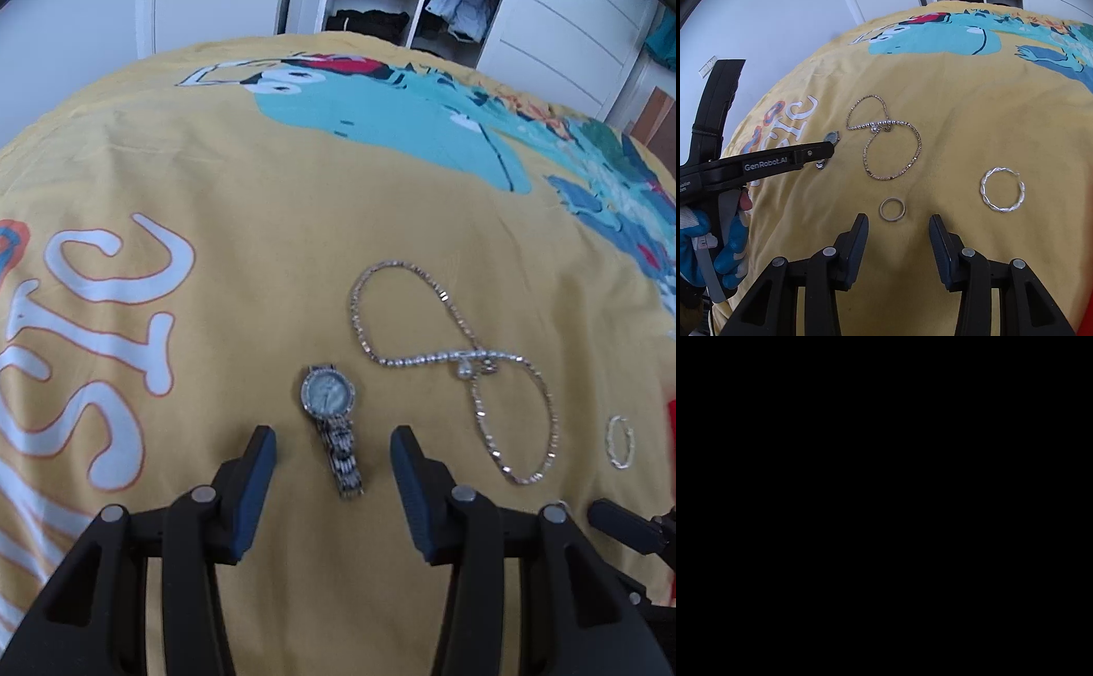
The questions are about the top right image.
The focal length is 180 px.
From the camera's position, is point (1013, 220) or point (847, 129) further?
point (847, 129)

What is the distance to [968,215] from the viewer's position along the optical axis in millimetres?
115

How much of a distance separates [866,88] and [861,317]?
282 mm

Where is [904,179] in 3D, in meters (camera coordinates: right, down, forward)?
(0.015, 0.010, 0.149)

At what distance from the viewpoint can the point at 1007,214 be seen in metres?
0.104

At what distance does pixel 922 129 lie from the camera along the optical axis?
6.75 inches

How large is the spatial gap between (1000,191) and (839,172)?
15.2cm

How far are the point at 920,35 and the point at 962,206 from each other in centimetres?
41.0

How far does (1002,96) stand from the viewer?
0.157 metres

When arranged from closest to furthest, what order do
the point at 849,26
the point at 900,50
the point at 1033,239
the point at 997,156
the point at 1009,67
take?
1. the point at 1033,239
2. the point at 997,156
3. the point at 1009,67
4. the point at 900,50
5. the point at 849,26

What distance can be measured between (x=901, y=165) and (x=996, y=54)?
258 mm

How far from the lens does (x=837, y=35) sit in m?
1.544

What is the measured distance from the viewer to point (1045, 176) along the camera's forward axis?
0.103m

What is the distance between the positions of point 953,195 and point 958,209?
12 mm

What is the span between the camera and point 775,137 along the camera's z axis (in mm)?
275

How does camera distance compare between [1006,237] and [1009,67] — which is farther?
[1009,67]

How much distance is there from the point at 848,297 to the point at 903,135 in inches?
6.17

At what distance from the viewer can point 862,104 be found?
23.1 centimetres

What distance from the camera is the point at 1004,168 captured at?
0.122 meters

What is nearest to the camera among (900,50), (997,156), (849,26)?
(997,156)

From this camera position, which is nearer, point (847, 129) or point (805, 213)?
point (805, 213)

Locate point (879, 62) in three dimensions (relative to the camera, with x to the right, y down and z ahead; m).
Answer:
(-0.016, -0.200, 0.291)

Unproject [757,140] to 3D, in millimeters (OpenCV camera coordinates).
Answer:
(-285, -64, 307)
